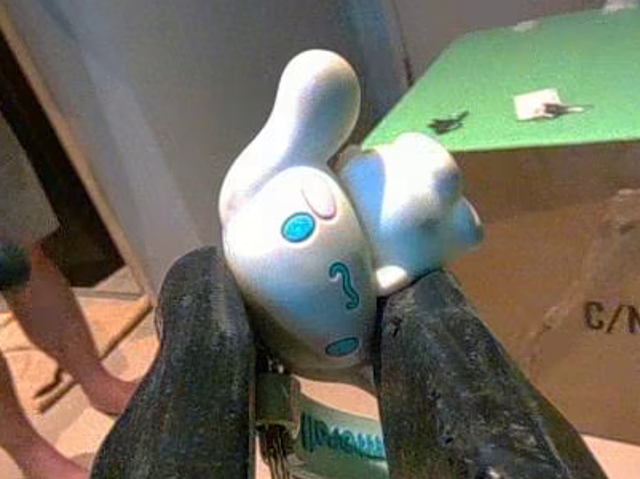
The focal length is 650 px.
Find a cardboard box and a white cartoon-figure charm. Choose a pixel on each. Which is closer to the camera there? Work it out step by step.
Cardboard box: pixel (618, 275), depth ≈ 74.4 cm
White cartoon-figure charm: pixel (320, 243), depth ≈ 8.3 cm
Depths: 8.3 < 74.4
Answer: white cartoon-figure charm
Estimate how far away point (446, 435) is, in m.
0.064
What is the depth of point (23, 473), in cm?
124.8
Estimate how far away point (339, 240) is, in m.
0.084
